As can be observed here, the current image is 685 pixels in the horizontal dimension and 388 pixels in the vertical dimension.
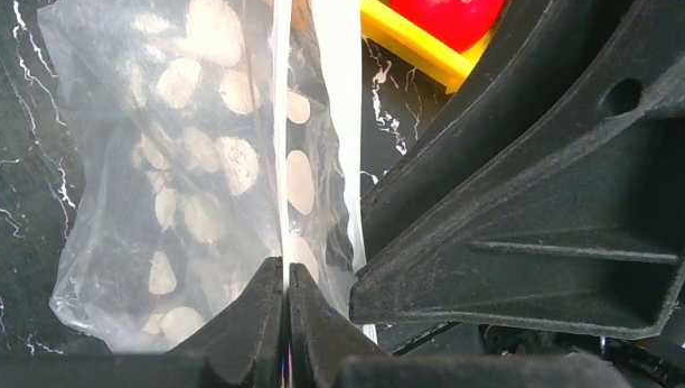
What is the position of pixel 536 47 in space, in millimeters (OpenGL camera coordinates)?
(52, 39, -138)

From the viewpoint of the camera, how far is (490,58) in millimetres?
148

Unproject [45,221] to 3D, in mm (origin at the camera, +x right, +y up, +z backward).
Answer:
(-203, -18, -310)

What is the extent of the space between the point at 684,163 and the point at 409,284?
0.068 metres

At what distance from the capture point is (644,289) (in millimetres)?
131

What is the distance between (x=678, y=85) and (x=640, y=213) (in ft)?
0.111

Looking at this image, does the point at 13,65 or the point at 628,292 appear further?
the point at 13,65

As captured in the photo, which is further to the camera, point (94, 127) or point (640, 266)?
point (94, 127)

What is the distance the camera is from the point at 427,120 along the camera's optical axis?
1.379 ft

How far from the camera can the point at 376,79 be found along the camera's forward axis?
0.401 metres

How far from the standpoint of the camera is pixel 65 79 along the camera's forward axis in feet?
1.014

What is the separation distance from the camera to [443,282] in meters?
0.128

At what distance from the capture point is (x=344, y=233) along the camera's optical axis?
147 mm

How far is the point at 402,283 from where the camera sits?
0.126 meters

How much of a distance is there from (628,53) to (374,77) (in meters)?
0.300

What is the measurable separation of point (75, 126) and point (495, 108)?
28.3 cm

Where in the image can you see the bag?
(174,165)

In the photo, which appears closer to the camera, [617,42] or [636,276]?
[617,42]
